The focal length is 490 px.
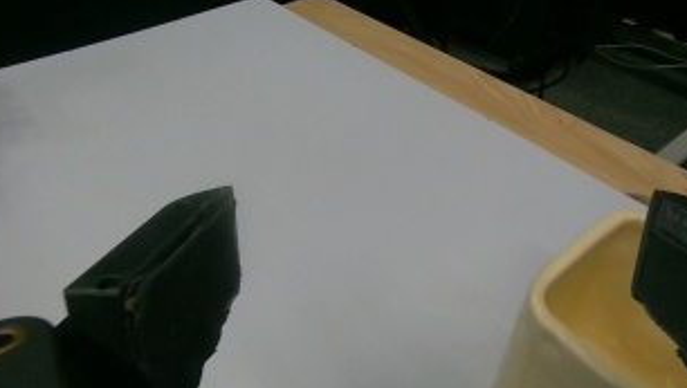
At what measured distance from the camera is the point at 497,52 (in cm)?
171.8

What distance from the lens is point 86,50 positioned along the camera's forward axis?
1.887 ft

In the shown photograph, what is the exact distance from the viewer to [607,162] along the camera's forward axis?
42.7 centimetres

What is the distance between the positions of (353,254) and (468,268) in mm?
78

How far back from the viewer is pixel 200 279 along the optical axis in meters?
0.08

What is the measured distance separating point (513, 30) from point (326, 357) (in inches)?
63.02

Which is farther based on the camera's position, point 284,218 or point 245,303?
point 284,218

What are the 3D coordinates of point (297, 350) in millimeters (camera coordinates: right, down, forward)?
(-26, 91, 286)

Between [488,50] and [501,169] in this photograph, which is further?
[488,50]

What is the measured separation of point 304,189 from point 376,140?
8.6cm

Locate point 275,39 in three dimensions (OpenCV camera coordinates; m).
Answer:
(-0.079, -0.182, 0.581)

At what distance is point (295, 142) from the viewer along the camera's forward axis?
434mm

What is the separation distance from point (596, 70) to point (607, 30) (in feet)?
0.95

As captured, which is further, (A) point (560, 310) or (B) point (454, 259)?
(B) point (454, 259)

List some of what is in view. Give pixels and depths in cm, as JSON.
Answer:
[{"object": "cup", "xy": [587, 371], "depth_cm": 15.6}]

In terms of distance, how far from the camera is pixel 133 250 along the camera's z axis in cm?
7.2

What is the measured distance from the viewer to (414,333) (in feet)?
0.95

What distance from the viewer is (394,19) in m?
1.68
